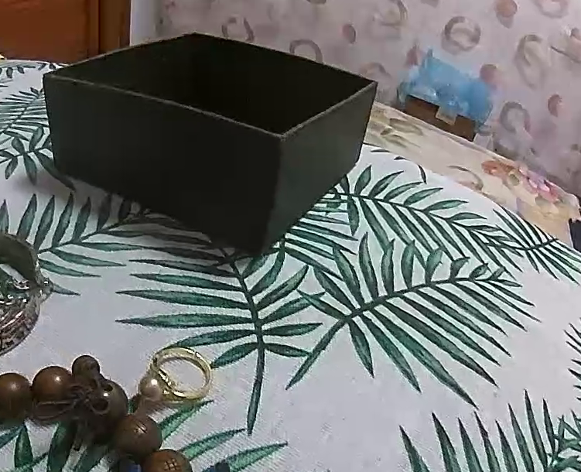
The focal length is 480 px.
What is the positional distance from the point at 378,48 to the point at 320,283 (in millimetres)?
2000

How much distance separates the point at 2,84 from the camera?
1.145 ft

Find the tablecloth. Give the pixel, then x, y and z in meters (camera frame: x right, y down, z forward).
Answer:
(449, 420), at (0.059, 0.061, 0.155)

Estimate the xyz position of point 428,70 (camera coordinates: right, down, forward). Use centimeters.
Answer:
(61.4, -72.9, 191.2)

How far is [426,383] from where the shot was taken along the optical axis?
0.545 feet

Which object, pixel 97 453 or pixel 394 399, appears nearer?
pixel 97 453

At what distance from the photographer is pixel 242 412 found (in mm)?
139

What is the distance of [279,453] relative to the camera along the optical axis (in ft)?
0.428

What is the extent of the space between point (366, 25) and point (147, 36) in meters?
1.070

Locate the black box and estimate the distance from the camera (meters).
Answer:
[209,134], 0.180 meters

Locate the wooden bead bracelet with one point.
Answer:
[23,393]

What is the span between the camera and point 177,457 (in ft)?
0.362

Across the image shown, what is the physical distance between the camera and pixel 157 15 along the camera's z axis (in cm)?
217.4

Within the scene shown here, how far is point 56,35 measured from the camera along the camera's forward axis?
111.7cm

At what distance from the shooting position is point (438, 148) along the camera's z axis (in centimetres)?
120.8

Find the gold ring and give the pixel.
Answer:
(182,374)

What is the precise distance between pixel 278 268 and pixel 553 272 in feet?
0.575

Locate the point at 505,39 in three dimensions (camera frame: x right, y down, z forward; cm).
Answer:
(93.2, -86.5, 175.0)

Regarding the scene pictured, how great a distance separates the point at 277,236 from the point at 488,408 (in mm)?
112

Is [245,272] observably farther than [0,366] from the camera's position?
Yes
